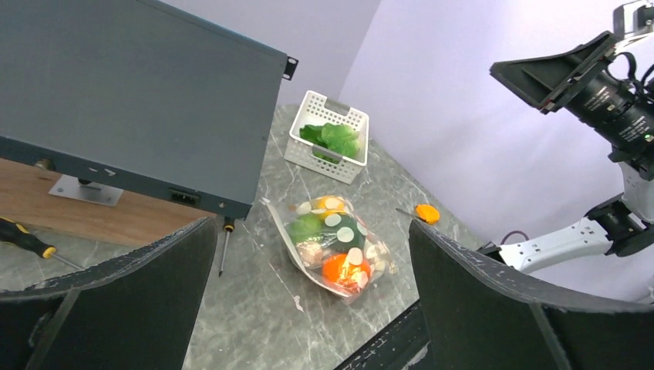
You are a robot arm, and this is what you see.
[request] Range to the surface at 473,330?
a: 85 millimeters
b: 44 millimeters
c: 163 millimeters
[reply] a: 85 millimeters
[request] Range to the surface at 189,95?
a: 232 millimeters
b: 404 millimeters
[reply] b: 404 millimeters
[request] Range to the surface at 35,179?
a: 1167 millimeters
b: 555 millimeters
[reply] b: 555 millimeters
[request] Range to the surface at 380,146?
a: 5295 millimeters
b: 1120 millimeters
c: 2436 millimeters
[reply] b: 1120 millimeters
